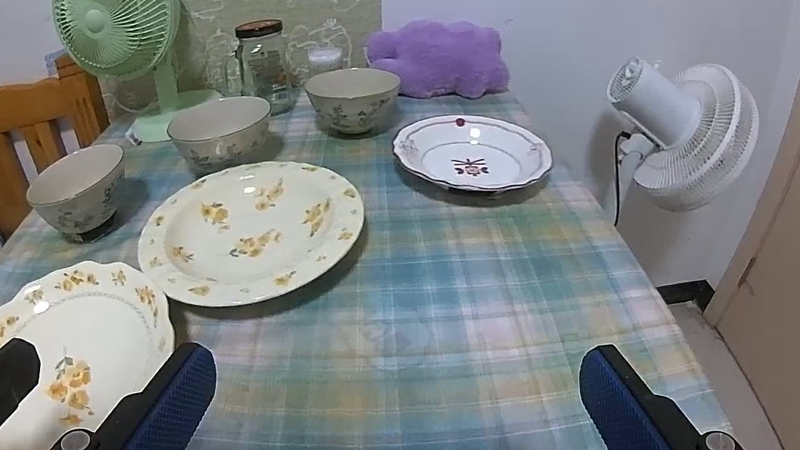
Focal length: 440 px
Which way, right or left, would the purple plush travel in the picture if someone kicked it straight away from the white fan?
Left

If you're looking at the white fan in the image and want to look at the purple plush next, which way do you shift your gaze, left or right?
Left

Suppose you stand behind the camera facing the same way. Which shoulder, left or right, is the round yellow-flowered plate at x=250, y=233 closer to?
Left

